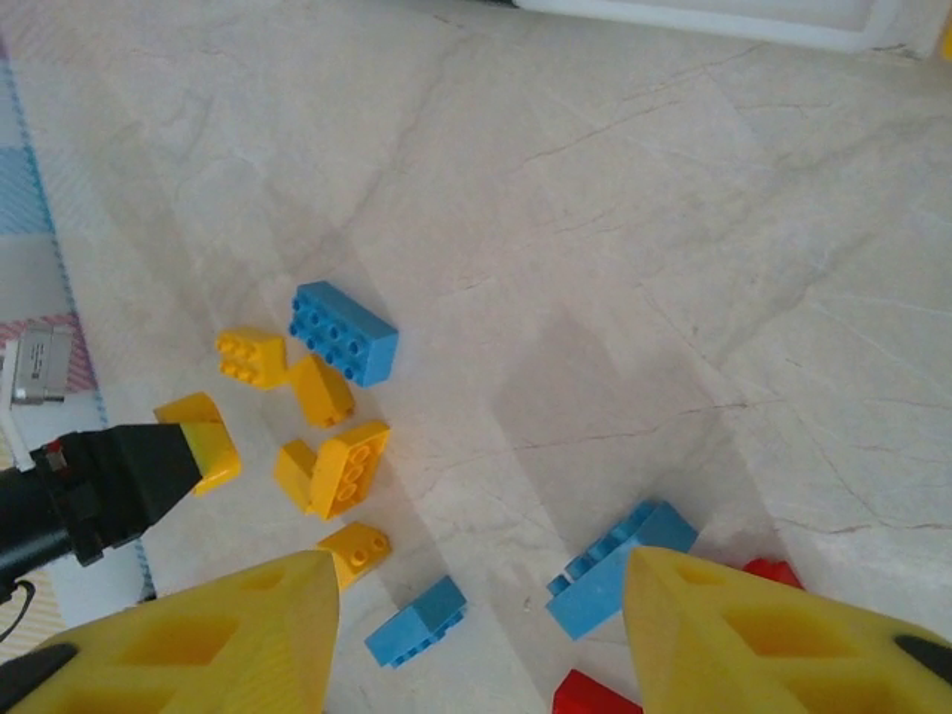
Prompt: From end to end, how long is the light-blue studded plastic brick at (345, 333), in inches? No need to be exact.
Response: 3 in

